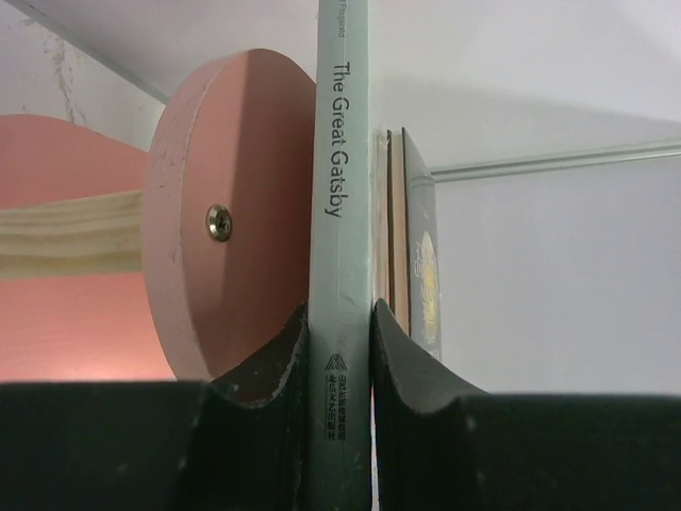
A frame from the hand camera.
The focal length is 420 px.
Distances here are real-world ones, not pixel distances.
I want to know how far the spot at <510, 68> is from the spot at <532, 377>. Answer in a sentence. The Euclidean distance from the spot at <510, 68> to the spot at <532, 377> measures 0.600 meters.
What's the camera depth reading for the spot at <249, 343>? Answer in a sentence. The depth at the spot at <249, 343> is 0.151 meters.
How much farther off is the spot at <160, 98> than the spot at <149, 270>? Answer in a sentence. The extra depth of the spot at <160, 98> over the spot at <149, 270> is 0.495 meters.
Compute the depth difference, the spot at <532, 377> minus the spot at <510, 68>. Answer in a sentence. The range offset of the spot at <532, 377> beyond the spot at <510, 68> is 0.302 meters.
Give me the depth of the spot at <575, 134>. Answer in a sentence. The spot at <575, 134> has a depth from the camera of 0.745 meters.
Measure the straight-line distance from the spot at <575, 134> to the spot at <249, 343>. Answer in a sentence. Going straight from the spot at <575, 134> to the spot at <249, 343> covers 0.784 meters.
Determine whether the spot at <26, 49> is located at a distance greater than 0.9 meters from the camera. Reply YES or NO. NO
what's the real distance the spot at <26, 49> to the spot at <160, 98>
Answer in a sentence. The distance from the spot at <26, 49> to the spot at <160, 98> is 0.193 meters.
